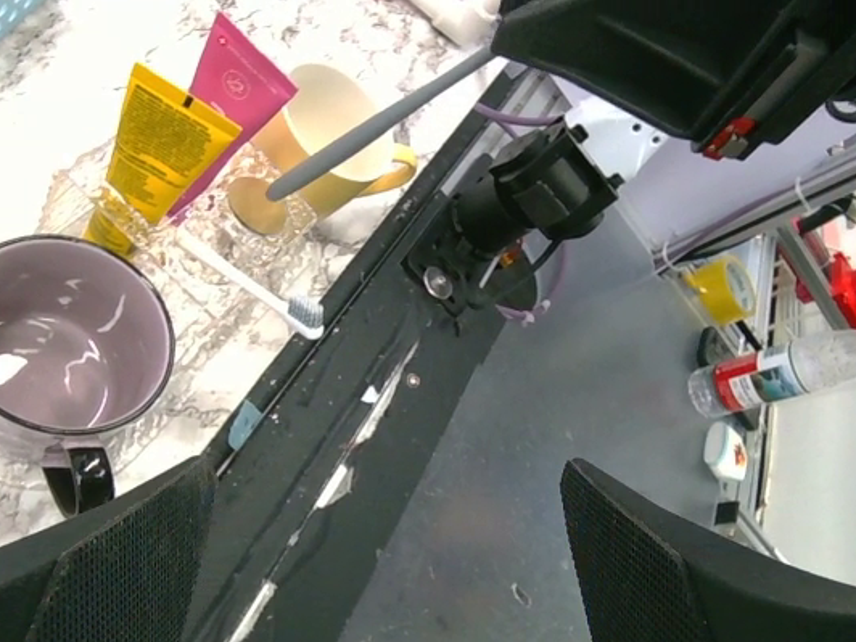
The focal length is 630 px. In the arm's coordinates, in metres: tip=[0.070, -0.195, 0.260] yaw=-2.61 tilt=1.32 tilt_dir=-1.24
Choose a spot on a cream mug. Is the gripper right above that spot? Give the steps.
Cream mug: pixel (330, 103)
Spot straight below the gripper: (110, 565)
Gap right in the image ~ 0.066 m
Gap up in the image ~ 0.290 m
Image right, in the arm's axes = (cos(yaw), sin(yaw)) = (cos(-2.61), sin(-2.61)) = (-0.862, -0.507)
Image up, in the arm's axes = (-sin(yaw), cos(yaw)) = (0.507, -0.862)
Move = gap right * image right + gap up * image up = 0.066 * (-0.862, -0.507) + 0.290 * (0.507, -0.862) = (0.090, -0.283) m
Target = tip + move = (0.070, -0.195) + (0.090, -0.283) = (0.160, -0.478) m
Length of the move = sqrt(0.090**2 + (-0.283)**2) = 0.297 m
Lined up (within 0.02 m)? 0.297 >= 0.02, so no
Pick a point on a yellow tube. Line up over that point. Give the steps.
Yellow tube: pixel (172, 135)
Spot straight below the gripper: (110, 565)
Gap right in the image ~ -0.036 m (measured parallel to the ground, though from here the point appears right of the landing spot)
Gap up in the image ~ 0.166 m
Image right, in the arm's axes = (cos(yaw), sin(yaw)) = (cos(-2.61), sin(-2.61)) = (-0.862, -0.507)
Image up, in the arm's axes = (-sin(yaw), cos(yaw)) = (0.507, -0.862)
Move = gap right * image right + gap up * image up = -0.036 * (-0.862, -0.507) + 0.166 * (0.507, -0.862) = (0.115, -0.125) m
Target = tip + move = (0.070, -0.195) + (0.115, -0.125) = (0.185, -0.320) m
Length of the move = sqrt(0.115**2 + (-0.125)**2) = 0.170 m
Already lined up (within 0.02 m)? 0.170 >= 0.02, so no
